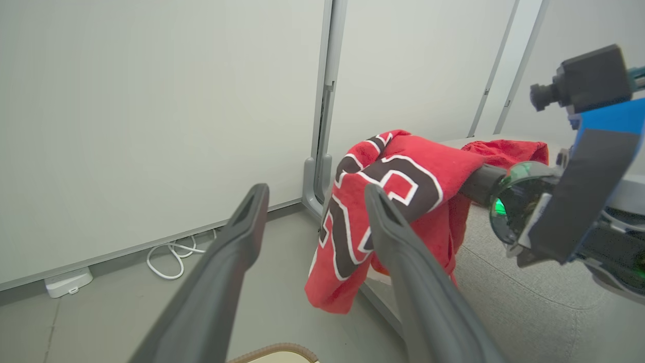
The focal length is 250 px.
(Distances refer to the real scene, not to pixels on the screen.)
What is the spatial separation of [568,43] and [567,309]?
124.6 centimetres

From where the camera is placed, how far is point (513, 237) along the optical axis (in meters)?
0.133

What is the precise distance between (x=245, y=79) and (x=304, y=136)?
0.875ft

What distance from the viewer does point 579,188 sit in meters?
0.106

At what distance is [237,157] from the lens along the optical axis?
734mm

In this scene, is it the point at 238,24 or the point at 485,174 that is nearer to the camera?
the point at 485,174

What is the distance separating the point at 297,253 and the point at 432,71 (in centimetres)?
90.6

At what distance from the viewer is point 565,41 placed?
986 mm

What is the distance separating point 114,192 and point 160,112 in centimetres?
22.3

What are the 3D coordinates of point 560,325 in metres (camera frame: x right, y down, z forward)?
(0.305, 0.185, 0.306)

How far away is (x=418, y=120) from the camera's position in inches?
44.88

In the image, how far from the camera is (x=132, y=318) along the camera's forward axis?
1.899ft

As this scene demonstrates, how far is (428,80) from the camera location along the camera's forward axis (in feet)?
3.405

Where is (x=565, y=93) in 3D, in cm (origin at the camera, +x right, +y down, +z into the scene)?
(13.8, -5.0, 13.4)

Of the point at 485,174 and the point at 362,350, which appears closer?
the point at 485,174

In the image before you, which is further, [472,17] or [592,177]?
[472,17]

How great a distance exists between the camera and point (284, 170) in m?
0.857
